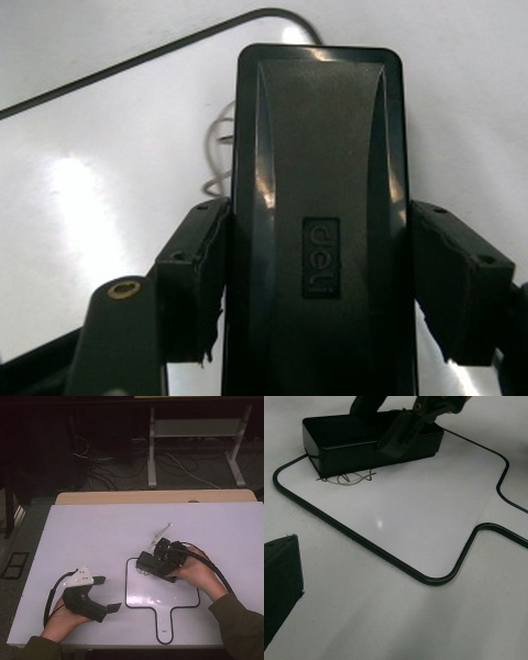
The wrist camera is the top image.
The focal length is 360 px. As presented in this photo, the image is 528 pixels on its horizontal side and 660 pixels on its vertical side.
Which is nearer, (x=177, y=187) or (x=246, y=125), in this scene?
(x=246, y=125)

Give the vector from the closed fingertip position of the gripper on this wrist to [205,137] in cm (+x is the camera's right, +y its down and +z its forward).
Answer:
(-3.5, -2.8, 1.9)

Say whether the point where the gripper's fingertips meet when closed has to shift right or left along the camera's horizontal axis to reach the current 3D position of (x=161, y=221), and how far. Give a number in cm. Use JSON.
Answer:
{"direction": "left", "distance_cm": 4.9}

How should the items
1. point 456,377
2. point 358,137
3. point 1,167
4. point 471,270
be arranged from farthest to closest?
point 1,167 → point 456,377 → point 358,137 → point 471,270

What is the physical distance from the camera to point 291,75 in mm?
88

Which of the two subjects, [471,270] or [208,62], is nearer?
[471,270]

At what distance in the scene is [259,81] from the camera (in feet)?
0.29

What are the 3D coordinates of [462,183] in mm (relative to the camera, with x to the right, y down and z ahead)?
(75, -5, 132)

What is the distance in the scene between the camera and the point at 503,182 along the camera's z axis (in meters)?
0.13

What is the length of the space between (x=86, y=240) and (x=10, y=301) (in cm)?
3.0

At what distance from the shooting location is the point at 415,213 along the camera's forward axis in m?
0.08

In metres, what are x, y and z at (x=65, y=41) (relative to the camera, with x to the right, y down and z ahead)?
(-0.077, -0.061, 0.142)

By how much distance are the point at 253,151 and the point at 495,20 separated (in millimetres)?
135

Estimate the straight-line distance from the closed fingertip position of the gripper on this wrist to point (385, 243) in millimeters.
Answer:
34

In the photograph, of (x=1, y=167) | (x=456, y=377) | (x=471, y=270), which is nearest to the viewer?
(x=471, y=270)

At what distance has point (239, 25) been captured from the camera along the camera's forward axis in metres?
0.14

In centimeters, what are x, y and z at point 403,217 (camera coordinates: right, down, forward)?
(3.3, 0.4, 8.3)

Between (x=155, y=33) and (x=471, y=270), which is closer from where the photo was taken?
(x=471, y=270)

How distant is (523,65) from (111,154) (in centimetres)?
16.7

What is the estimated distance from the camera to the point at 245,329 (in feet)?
0.26

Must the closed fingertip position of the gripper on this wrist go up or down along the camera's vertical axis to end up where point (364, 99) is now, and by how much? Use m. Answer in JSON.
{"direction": "up", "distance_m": 0.030}

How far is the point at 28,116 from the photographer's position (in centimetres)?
13.3

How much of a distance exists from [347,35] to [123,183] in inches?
4.13

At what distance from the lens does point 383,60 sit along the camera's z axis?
0.09 metres

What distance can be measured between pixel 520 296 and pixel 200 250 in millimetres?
58

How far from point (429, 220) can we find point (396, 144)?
0.065 feet

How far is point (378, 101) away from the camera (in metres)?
0.09
